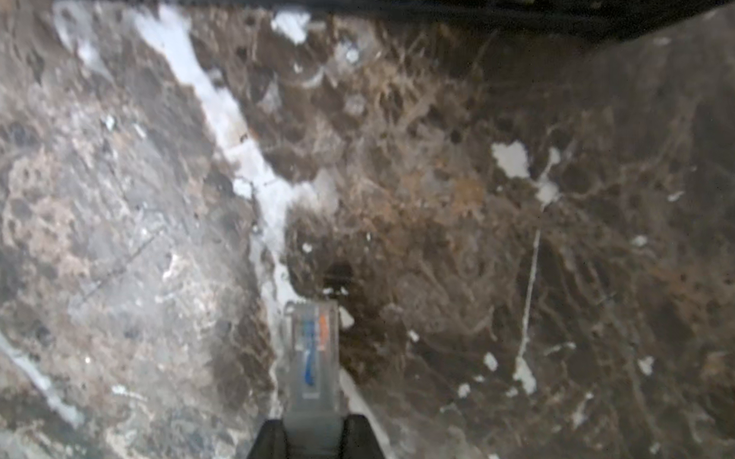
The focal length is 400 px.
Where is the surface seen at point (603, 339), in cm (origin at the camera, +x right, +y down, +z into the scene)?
(6.3, 2.8, 12.0)

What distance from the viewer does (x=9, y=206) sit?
0.090 m

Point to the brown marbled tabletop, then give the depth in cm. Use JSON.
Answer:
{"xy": [54, 203], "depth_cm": 9.2}

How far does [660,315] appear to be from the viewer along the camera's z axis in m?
0.121

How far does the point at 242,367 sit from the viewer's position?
0.107 metres

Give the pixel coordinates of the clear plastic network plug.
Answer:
[311, 345]

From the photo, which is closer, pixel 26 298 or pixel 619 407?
pixel 26 298

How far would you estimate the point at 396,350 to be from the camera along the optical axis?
0.368 ft

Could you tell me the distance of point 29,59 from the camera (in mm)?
85

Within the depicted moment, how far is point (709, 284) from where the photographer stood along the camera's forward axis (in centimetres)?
12.1

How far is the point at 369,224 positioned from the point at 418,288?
21 millimetres

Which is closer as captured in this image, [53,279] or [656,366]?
[53,279]

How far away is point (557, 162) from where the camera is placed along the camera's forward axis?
0.356 feet

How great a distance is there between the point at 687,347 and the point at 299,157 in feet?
0.384

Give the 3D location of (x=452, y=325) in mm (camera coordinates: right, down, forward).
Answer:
(22, 24, 113)

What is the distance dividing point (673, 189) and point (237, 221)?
113mm

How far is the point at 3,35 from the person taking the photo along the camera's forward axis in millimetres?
83

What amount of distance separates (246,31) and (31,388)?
106 millimetres

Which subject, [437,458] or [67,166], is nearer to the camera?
[67,166]
